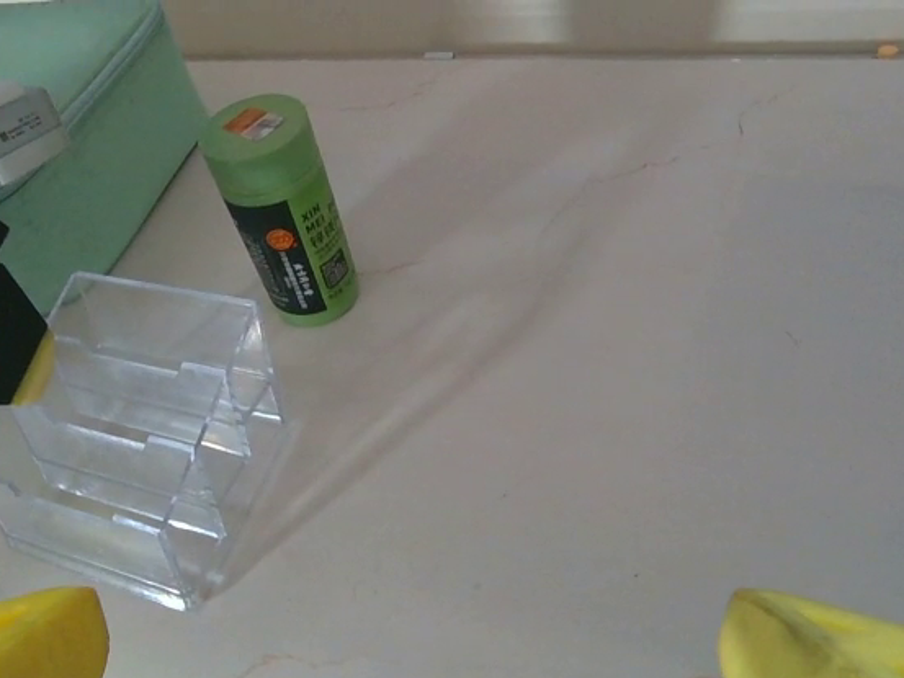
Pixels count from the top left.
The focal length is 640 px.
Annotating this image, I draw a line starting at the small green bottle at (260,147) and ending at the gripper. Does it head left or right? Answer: right
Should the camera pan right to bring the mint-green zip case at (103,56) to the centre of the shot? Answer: no
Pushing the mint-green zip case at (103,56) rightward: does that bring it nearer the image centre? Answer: yes
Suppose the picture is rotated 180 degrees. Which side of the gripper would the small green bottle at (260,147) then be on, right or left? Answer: right
